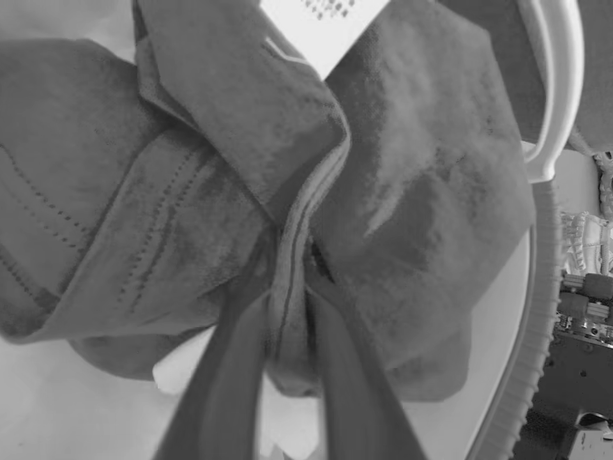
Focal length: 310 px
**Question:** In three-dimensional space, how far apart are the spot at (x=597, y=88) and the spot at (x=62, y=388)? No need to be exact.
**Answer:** ~372 millimetres

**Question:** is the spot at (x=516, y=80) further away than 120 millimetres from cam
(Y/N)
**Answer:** Y

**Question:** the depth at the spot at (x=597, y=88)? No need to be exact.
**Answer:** ~222 millimetres

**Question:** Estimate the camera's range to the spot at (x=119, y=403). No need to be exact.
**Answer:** ~142 millimetres

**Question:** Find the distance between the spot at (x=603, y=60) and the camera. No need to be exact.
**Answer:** ~208 millimetres

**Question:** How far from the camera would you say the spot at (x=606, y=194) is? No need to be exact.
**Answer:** ~799 millimetres

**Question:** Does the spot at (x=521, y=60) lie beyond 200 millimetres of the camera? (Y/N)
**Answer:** Y

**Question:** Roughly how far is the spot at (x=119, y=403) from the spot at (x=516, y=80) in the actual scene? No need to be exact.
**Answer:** ~344 millimetres

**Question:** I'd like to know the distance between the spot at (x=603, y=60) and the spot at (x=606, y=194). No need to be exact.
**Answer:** ~811 millimetres

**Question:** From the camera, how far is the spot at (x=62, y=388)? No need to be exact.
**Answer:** ~129 millimetres

